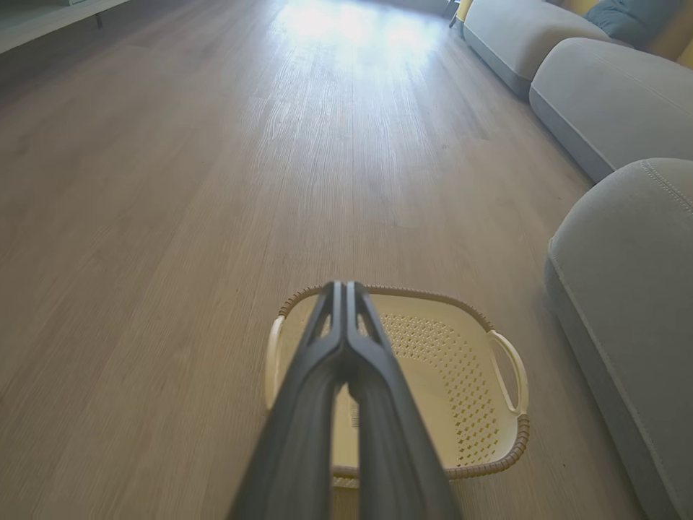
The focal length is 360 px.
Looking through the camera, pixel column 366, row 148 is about 42.8 in away.
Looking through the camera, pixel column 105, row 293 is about 23.7 in away.
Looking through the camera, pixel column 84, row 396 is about 19.2 in away.
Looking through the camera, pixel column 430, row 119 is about 51.9 in away.
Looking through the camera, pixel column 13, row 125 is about 34.8 in away.
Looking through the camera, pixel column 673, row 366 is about 16.4 in away.
